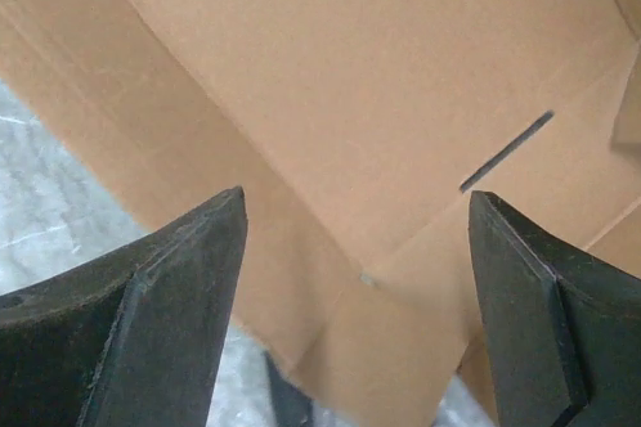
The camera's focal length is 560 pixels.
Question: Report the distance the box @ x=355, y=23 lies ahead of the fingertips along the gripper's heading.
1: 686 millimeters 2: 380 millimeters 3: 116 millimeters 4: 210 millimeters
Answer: 3

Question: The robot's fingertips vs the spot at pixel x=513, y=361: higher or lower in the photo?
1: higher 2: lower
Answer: 1

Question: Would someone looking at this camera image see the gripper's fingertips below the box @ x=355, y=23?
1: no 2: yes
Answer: 2

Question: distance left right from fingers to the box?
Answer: 5 millimeters to the left

